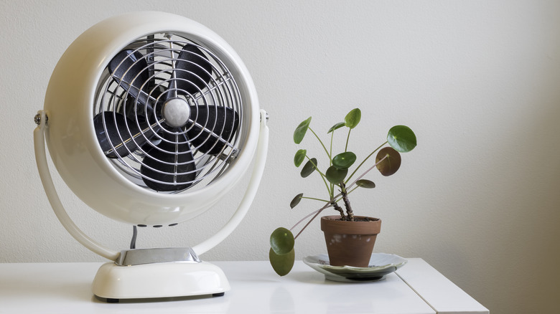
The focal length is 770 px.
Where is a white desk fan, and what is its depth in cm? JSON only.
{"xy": [152, 143], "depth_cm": 85.0}
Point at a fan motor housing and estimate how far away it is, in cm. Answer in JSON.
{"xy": [83, 137], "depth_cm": 81.4}
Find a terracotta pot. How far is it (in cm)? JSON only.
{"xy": [350, 240], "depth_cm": 97.0}
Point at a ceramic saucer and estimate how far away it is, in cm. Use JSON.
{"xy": [357, 273], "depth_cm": 95.5}
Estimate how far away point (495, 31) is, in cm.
118.9
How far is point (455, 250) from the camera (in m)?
1.20
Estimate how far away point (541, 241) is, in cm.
120.3
